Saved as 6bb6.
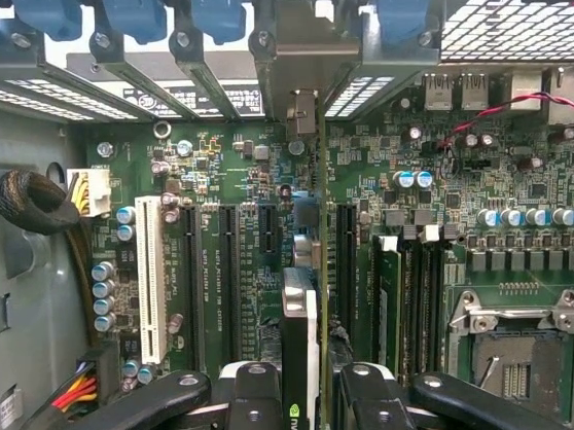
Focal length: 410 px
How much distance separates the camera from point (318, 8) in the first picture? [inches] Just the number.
3.9

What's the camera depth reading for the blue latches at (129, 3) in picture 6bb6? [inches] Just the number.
3.4

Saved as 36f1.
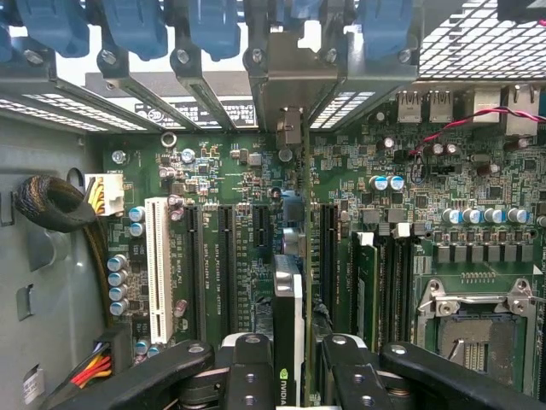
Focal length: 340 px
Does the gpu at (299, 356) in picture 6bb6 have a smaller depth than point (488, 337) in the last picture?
Yes

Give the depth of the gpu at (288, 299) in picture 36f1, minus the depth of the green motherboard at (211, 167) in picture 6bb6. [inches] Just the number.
-3.2

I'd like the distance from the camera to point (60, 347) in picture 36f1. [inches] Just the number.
6.8

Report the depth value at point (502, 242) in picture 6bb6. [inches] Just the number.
8.6

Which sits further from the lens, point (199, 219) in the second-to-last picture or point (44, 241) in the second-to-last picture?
point (199, 219) in the second-to-last picture

